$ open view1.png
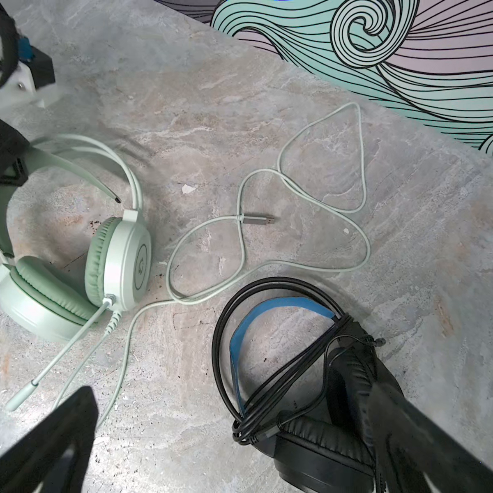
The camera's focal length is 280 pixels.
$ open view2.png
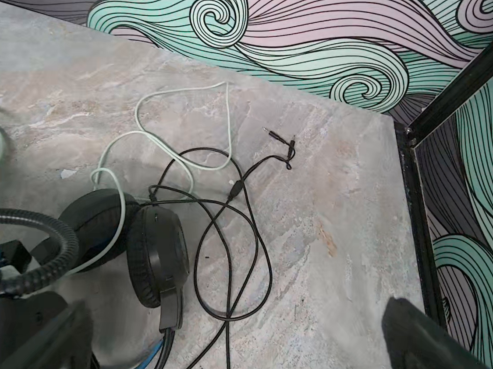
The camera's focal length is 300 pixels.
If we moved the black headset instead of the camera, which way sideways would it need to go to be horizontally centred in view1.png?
Left
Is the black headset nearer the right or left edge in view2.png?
Left
